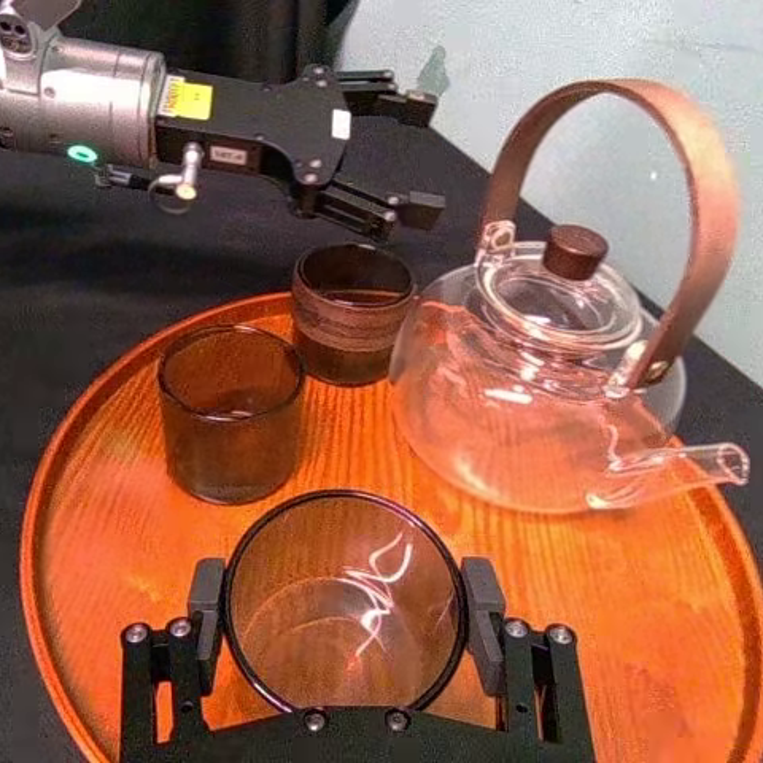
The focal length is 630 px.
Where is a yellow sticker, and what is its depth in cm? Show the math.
Location: (196, 100)
Opposite edges: (163, 94), (212, 103)
Apparent size = sqrt((212 - 163)^2 + (103 - 94)^2) = 50 px
Actual size: about 2.5 cm
Depth = focal length * actual size / apparent size = 630 * 2.5 / 50 = 31.5 cm
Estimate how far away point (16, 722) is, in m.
0.224
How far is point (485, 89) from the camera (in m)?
0.660
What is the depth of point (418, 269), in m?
0.499
